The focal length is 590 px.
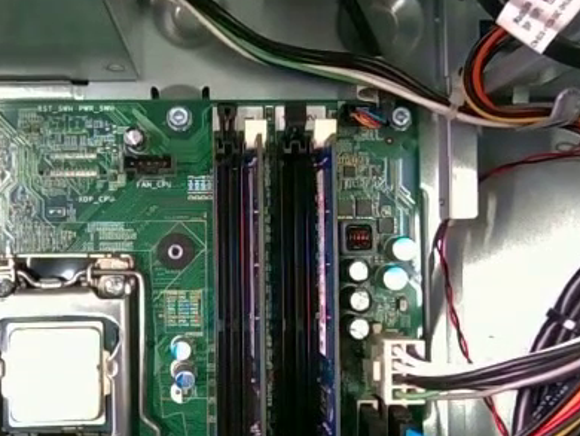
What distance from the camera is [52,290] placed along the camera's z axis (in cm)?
17.8

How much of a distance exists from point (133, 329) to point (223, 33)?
0.322 ft

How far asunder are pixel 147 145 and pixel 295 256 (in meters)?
0.06

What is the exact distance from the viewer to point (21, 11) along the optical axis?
14.0cm

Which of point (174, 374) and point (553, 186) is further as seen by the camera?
point (553, 186)

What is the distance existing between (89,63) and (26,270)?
0.224 feet

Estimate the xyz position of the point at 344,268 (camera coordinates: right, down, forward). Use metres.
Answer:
(0.017, 0.016, 0.188)

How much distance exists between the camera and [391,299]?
0.19 meters

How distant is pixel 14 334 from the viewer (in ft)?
0.57

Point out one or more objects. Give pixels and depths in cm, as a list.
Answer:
- dark blue-green stick (326, 277): 17.4 cm
- long black slot rails (241, 283): 18.7 cm
- socket (57, 381): 17.6 cm

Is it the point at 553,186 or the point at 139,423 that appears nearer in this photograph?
the point at 139,423

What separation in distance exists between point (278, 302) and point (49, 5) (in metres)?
0.11

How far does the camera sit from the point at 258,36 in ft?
0.62

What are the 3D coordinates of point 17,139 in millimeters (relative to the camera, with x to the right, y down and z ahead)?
(-89, -26, 185)

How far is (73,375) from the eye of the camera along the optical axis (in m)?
0.18

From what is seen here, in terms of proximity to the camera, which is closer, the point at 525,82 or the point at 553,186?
the point at 525,82

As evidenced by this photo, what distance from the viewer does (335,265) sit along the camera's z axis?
0.17m

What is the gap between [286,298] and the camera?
18.6 cm
